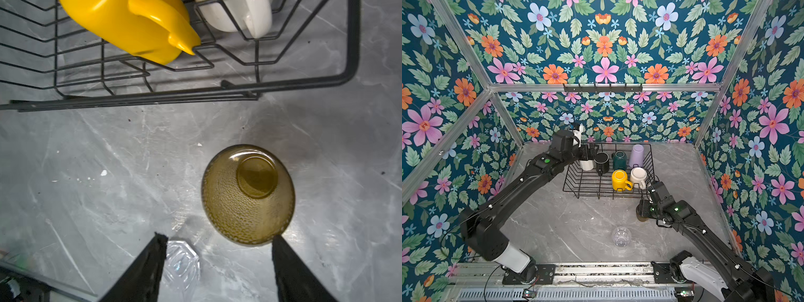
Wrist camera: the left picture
The olive-brown tumbler near (248, 194) appears at a camera distance of 5 inches.
To reach the olive-brown tumbler near (248, 194), the hand has to go right.
